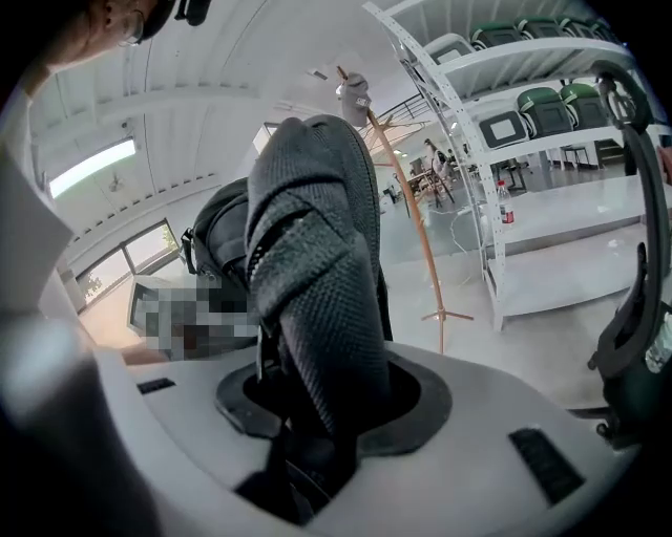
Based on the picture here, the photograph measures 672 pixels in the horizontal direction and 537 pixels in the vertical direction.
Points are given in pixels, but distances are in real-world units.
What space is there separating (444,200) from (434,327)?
10.565 ft

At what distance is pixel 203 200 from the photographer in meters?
2.32

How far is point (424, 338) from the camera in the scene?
103.8cm

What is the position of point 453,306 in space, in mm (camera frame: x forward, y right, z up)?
(1123, 993, -374)

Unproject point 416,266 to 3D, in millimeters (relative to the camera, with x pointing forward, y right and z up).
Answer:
(1563, 860, -46)

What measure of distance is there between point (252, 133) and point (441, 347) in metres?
3.50

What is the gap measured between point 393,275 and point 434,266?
1.00 meters

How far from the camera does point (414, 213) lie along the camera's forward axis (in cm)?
72.9

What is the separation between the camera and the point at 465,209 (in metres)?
2.01

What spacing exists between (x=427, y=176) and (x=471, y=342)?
12.157 feet

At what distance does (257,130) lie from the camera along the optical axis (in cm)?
192.0

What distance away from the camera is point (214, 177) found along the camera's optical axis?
2.43 m

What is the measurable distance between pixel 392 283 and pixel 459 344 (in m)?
1.08

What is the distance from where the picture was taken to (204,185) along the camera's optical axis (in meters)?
2.32

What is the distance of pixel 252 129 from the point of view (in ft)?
6.14

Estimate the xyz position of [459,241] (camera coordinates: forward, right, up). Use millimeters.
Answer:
(1386, 1290, 216)

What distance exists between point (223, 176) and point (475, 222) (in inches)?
156.32

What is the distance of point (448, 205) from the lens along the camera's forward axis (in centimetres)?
262.0

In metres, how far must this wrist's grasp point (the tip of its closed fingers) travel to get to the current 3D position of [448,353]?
1.18
